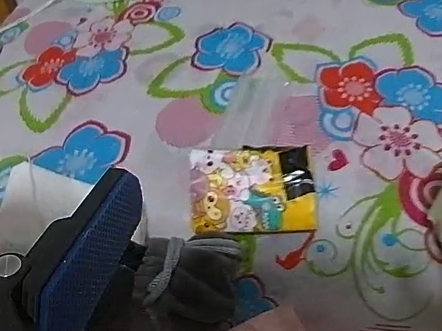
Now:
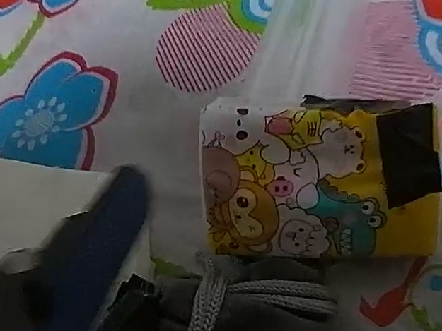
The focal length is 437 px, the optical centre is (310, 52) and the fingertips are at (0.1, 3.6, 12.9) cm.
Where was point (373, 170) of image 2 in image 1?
[278, 181]
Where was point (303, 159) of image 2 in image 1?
[242, 175]
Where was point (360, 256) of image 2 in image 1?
[274, 229]
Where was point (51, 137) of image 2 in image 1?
[87, 171]
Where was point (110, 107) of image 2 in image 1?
[127, 155]
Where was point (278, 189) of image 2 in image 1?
[229, 191]
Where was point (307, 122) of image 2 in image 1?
[243, 156]
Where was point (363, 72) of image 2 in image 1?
[282, 137]
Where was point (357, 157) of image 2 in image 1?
[269, 174]
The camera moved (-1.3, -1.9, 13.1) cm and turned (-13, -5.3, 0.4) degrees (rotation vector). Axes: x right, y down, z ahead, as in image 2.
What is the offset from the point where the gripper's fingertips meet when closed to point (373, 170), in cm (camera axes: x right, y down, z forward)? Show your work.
In image 1: (278, 181)
Lens distortion: small
With the camera's turn undone = (278, 181) rotated by (13, 5.3, -0.4) degrees = (320, 78)
Parallax in y = 78 - 170 = -92 px
Pixels from centre = 78 - 52 = 26 px
Depth = (focal length * move down - pixels from centre * move ahead) / parallax = (437 * (-1.9) - 26 * 13.1) / (-92) = (-830.3 - 340.6) / (-92) = -1170.9 / (-92) = 12.7 cm
Right of the camera ~ 1.9 cm
Down from the camera ~ 3.6 cm
Offset = (right, down, depth) - fingertips = (1.9, 3.6, 12.7) - (0.1, 3.6, 12.9) = (1.8, 0.0, -0.2) cm
Between the fingers? yes
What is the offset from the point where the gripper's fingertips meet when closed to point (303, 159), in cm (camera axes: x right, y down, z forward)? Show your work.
In image 1: (242, 175)
Lens distortion: small
With the camera's turn undone = (242, 175) rotated by (13, 5.3, -0.4) degrees = (285, 72)
Parallax in y = 72 - 159 = -87 px
Pixels from centre = 72 - 52 = 20 px
Depth = (focal length * move down - pixels from centre * move ahead) / parallax = (437 * (-1.9) - 20 * 13.1) / (-87) = (-830.3 - 262) / (-87) = -1092.3 / (-87) = 12.6 cm
Right of the camera = (x - centre x) * depth / focal length = (303 - 310) * 12.6 / 437 = -0.2 cm
Down from the camera = (y - centre y) * depth / focal length = (159 - 52) * 12.6 / 437 = 3.1 cm
Offset = (right, down, depth) - fingertips = (-0.2, 3.1, 12.6) - (0.1, 3.6, 12.9) = (-0.3, -0.5, -0.3) cm
Between the fingers? yes
